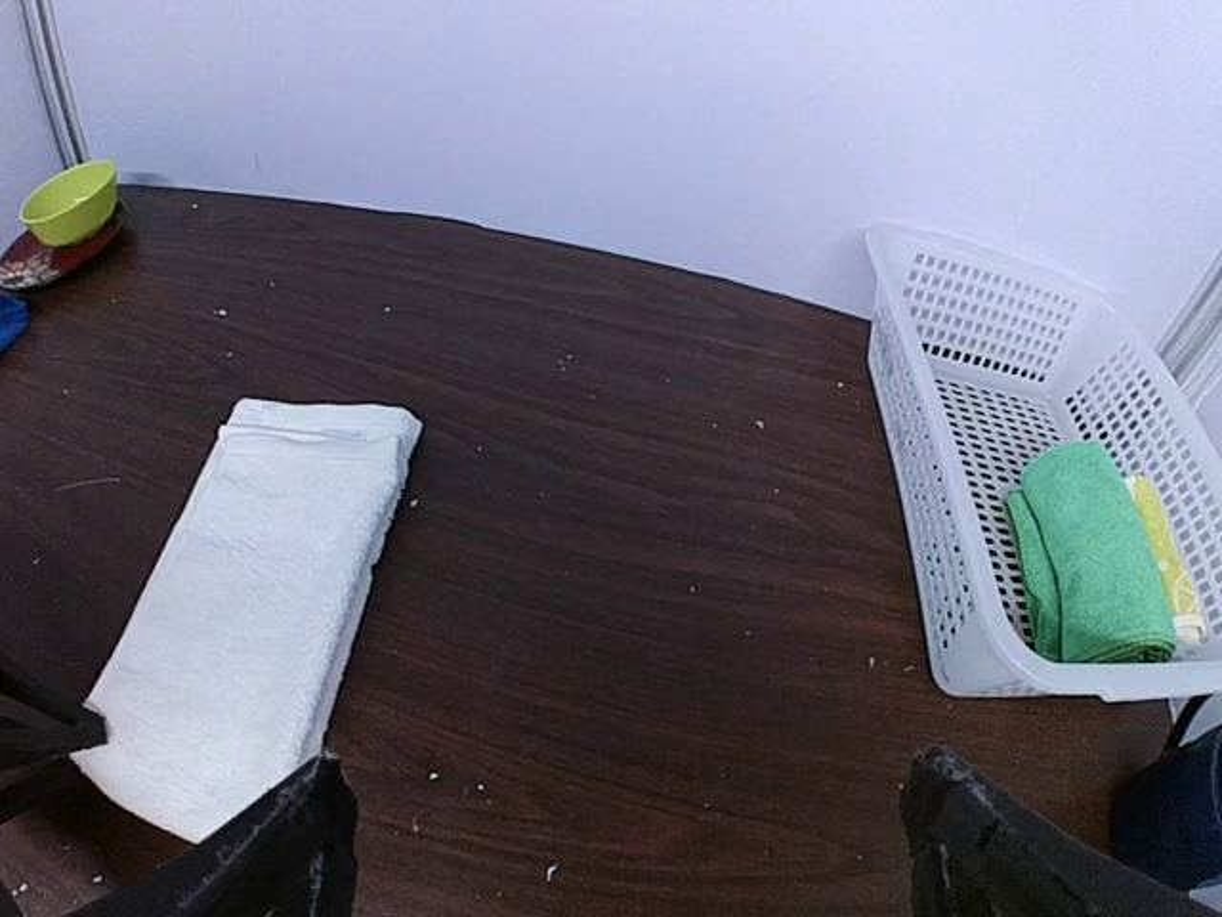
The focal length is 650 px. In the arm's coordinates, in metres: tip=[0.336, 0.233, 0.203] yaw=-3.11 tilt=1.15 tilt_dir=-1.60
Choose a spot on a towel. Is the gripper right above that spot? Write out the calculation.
Towel: at (218, 686)
Going straight down, the gripper lands at: (577, 882)
Offset right in the picture ~ -0.173 m
Offset up in the picture ~ 0.067 m
Picture right, in the arm's axes = (cos(yaw), sin(yaw)) = (cos(-3.11), sin(-3.11)) = (-1.000, -0.032)
Picture up, in the arm's axes = (-sin(yaw), cos(yaw)) = (0.032, -1.000)
Move = offset right * picture right + offset up * picture up = -0.173 * (-1.000, -0.032) + 0.067 * (0.032, -1.000) = (0.175, -0.061) m
Target = tip + move = (0.336, 0.233) + (0.175, -0.061) = (0.511, 0.172) m
Length of the move = sqrt(0.175**2 + (-0.061)**2) = 0.185 m
Lined up (within 0.02 m)? 0.185 >= 0.02, so no
